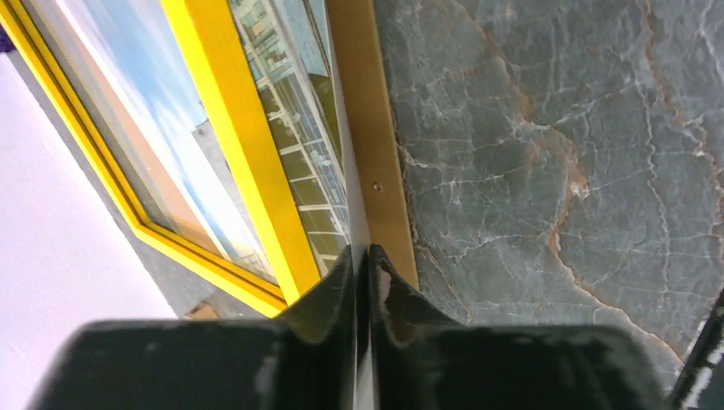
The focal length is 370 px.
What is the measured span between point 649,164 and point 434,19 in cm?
7.9

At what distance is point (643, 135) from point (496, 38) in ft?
0.166

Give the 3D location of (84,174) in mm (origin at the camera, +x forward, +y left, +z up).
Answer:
(576, 447, 50)

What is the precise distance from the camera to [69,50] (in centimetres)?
31.9

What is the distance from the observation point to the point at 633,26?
92mm

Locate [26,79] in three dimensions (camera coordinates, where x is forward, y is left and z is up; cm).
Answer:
(47.6, 44.3, 16.4)

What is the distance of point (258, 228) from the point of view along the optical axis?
0.221 metres

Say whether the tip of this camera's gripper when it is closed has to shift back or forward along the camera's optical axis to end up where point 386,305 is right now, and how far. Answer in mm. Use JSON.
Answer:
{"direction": "back", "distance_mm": 63}

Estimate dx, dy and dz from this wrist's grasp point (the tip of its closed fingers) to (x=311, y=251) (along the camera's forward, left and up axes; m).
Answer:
(0.092, 0.035, -0.011)

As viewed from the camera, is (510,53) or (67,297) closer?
(510,53)

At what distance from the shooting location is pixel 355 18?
0.445 ft

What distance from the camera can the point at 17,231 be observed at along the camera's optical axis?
53.4cm

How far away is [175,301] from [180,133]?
494 millimetres

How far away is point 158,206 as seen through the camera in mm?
404

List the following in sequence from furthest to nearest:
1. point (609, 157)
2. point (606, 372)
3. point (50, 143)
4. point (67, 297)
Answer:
point (67, 297) → point (50, 143) → point (609, 157) → point (606, 372)

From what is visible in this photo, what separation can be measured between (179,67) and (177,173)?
11.9 centimetres

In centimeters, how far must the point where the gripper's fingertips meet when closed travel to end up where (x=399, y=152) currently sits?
4.6

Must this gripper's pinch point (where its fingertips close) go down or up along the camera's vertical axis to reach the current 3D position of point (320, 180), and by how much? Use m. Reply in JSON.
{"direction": "up", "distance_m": 0.032}

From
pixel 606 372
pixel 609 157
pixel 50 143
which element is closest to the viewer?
pixel 606 372

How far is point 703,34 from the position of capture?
3.39 inches

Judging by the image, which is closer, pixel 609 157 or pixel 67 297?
pixel 609 157

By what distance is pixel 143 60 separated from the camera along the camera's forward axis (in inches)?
9.59

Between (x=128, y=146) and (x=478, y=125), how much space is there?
356 mm

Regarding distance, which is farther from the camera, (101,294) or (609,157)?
(101,294)

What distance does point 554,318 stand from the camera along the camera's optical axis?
15.8 centimetres

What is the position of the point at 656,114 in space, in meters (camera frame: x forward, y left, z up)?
(0.099, -0.078, 0.025)
